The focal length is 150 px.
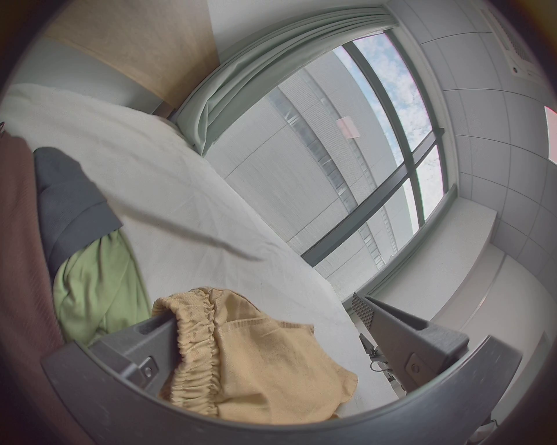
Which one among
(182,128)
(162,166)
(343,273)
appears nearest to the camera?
(162,166)

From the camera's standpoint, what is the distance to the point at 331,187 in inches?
48.91

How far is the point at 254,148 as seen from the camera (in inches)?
37.59

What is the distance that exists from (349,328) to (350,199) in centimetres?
109.3

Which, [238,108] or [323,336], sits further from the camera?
[238,108]

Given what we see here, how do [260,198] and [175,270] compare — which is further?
[260,198]

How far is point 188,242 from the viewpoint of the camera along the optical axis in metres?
0.260

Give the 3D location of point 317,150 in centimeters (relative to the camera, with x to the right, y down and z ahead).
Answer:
(30.8, -55.9, 107.8)

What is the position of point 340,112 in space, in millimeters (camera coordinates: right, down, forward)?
(505, -890, 989)

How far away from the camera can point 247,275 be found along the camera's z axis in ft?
1.185

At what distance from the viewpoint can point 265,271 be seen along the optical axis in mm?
464

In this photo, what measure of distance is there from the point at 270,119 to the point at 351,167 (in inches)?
31.41

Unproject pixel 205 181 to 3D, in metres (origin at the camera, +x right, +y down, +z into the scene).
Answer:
(-0.306, -0.176, 0.587)

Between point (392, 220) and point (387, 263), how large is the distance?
2.017 feet

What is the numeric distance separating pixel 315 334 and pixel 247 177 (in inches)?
38.38

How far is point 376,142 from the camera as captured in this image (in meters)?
1.172

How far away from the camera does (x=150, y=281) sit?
14.5cm

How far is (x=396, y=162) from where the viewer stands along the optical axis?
52.45 inches

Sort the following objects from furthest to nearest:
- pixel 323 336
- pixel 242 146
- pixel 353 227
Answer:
pixel 353 227
pixel 242 146
pixel 323 336

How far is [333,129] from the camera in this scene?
1.033 metres

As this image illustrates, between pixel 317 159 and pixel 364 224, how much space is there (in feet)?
2.659

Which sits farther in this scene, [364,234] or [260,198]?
[364,234]

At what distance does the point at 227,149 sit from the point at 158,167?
680 millimetres
